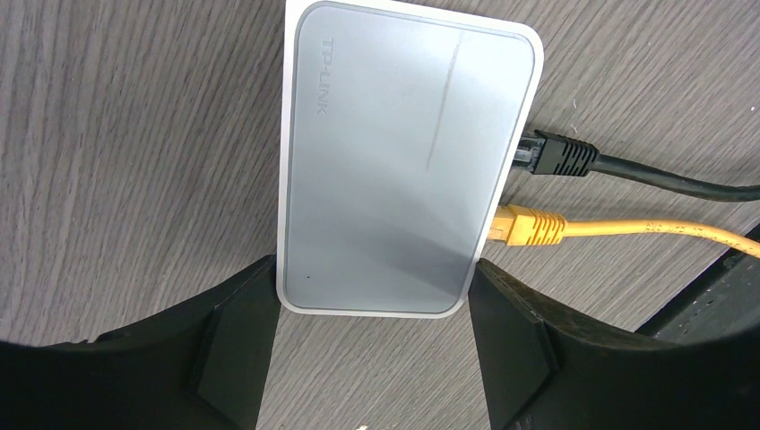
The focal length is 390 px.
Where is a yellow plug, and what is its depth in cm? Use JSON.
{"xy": [528, 226], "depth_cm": 13.9}
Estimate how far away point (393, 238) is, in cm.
12.7
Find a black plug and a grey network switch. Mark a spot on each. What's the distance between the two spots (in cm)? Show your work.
Black plug: at (556, 157), depth: about 12.9 cm
Grey network switch: at (394, 161), depth: about 11.4 cm
Difference in the image plane: about 5.5 cm
Depth difference = 12.9 - 11.4 = 1.5 cm
Straight-line distance = sqrt(difference in the image plane^2 + depth difference^2) = sqrt(5.5^2 + 1.5^2) = 5.7 cm
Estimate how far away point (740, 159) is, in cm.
16.1
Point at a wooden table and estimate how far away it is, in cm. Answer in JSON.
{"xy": [134, 179], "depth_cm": 12.9}
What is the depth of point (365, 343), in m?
0.184
